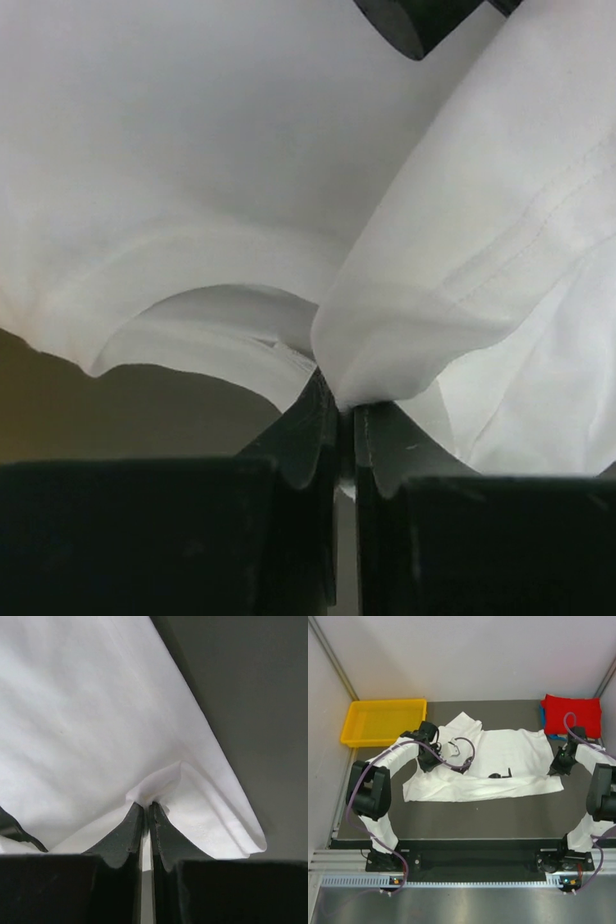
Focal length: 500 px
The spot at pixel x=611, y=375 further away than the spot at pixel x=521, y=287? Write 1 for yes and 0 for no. 1
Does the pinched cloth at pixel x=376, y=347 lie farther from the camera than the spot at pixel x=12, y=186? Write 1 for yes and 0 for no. 0
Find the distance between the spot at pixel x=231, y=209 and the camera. About 173mm
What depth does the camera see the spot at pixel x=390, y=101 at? About 145mm
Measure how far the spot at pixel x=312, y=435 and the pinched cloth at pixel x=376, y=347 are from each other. About 35mm
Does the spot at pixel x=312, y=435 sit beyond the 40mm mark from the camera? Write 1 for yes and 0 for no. 1
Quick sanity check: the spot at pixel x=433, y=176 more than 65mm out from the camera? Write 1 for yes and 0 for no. 1
